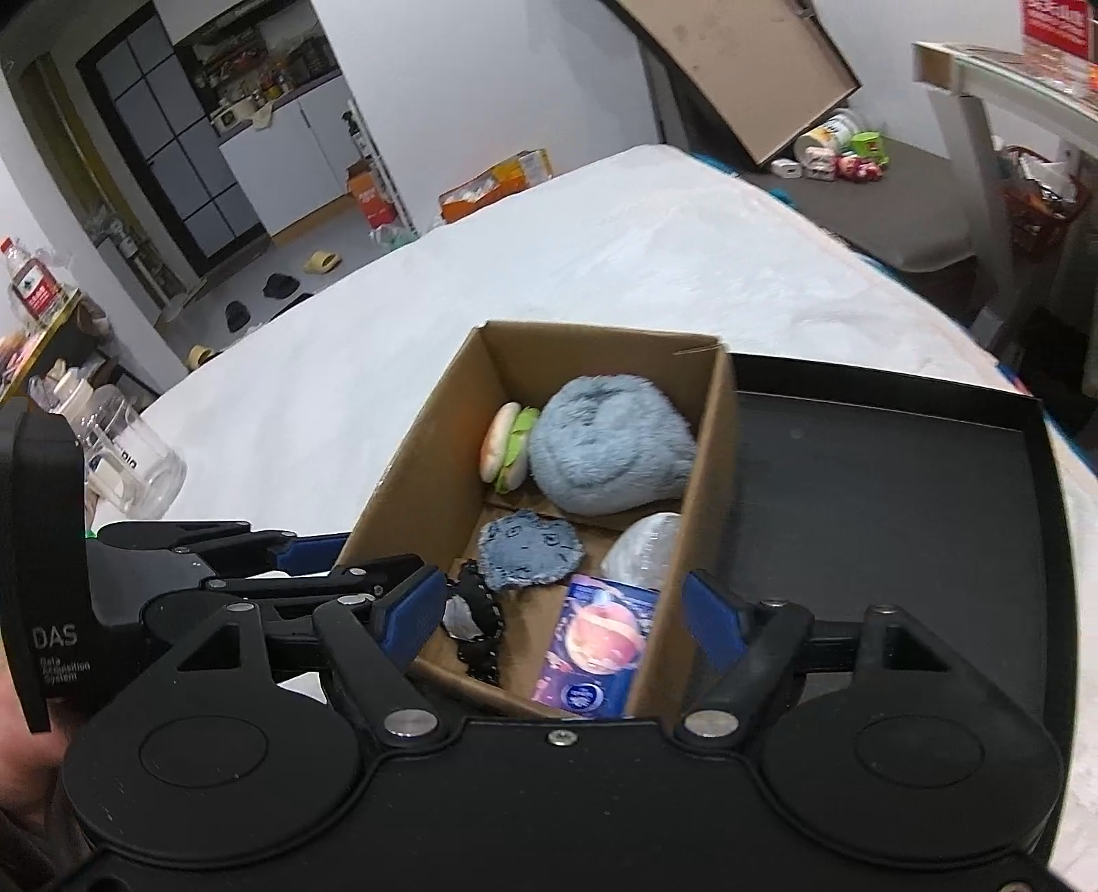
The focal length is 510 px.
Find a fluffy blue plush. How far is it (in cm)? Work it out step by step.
Position in the image: (611, 444)
Endpoints: (530, 461), (686, 423)
Apparent span = √((686 - 530)² + (461 - 423)²) = 161 px
True span ≈ 8.9 cm
Depth = focal length · true span / apparent span = 510 · 8.9 / 161 = 28.2 cm
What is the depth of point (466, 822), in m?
0.041
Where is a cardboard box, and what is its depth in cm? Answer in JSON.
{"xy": [432, 503], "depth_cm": 28.5}
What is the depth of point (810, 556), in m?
0.267
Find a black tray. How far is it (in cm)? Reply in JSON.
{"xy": [882, 487], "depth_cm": 27.6}
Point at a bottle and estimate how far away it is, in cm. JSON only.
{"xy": [135, 472], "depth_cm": 45.7}
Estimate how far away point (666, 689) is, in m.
0.191
